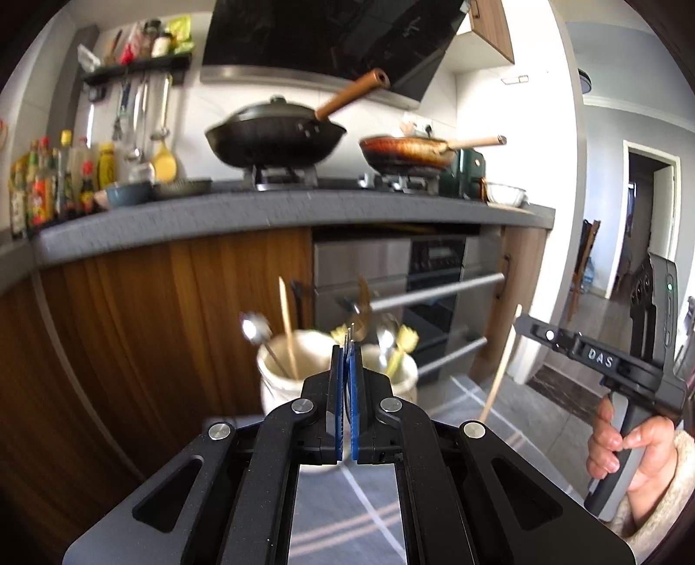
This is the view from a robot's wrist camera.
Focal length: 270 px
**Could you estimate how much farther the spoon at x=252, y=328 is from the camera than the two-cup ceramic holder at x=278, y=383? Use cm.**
3.6 cm

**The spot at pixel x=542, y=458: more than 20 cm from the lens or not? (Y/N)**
Y

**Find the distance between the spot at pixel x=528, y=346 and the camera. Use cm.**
104.2 cm

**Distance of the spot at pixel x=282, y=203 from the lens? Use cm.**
33.9 cm

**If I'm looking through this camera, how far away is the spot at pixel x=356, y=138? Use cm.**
95.4 cm

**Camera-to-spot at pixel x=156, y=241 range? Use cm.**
29.0 cm

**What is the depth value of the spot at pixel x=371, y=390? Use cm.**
9.1 cm

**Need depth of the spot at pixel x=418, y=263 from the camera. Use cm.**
54.5 cm

